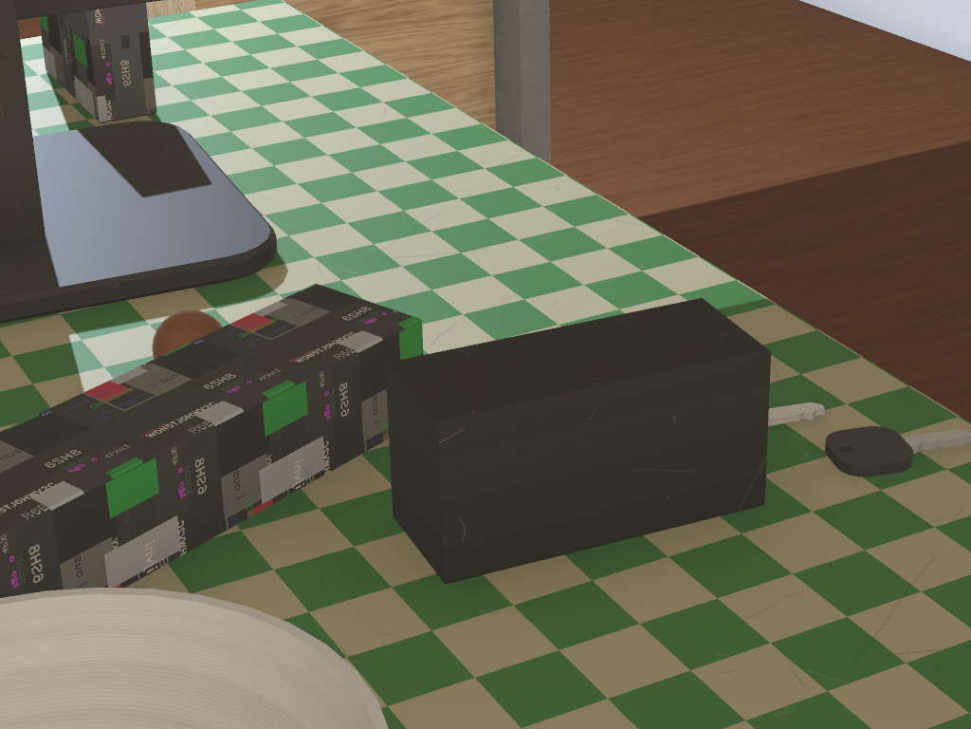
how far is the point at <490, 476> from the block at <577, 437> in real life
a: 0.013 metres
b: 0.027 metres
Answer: b: 0.027 metres
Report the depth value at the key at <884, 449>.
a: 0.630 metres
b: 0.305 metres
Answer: a: 0.630 metres
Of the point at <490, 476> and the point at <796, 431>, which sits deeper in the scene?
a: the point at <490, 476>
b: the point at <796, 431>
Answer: b: the point at <796, 431>
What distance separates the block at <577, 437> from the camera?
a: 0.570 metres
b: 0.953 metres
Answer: a: 0.570 metres
